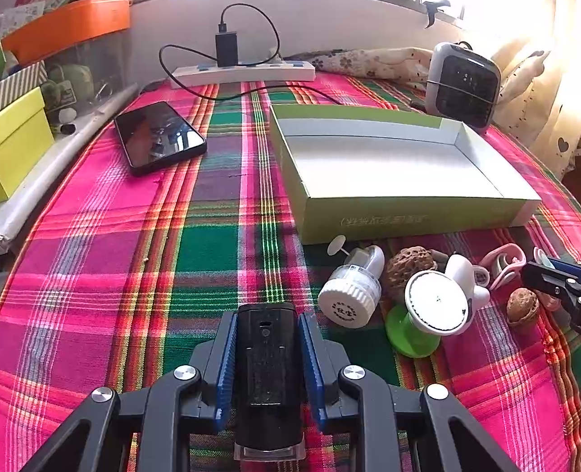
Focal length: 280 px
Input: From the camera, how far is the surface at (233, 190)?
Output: around 20.5 cm
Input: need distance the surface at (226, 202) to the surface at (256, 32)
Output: around 49.2 cm
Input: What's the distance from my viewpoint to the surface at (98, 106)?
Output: around 37.4 cm
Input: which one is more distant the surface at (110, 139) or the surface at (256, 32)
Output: the surface at (256, 32)
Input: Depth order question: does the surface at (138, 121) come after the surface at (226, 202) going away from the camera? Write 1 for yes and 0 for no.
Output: 1
